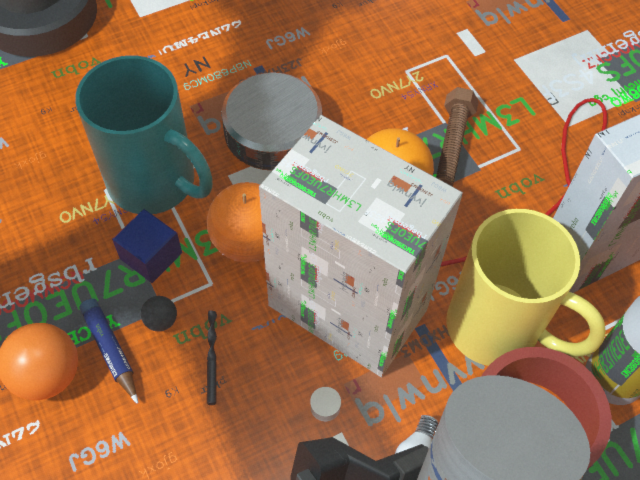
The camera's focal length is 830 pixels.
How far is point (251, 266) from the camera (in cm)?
66.1
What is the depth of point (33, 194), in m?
0.69
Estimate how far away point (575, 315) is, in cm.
64.4
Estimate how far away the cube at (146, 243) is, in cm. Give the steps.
Actual size ≈ 4.5 cm
Edge pixels: (127, 224), (168, 265)
Size in the image = √((168 − 127)² + (265 − 224)²) = 58 px
Depth = focal length × actual size ÷ size in the image = 830 × 4.5 ÷ 58 = 64.4 cm
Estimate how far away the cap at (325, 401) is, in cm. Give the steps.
Actual size ≈ 2.4 cm
Edge pixels: (325, 387), (325, 420)
Size in the image = 420 − 387 = 33 px
Depth = focal length × actual size ÷ size in the image = 830 × 2.4 ÷ 33 = 60.4 cm
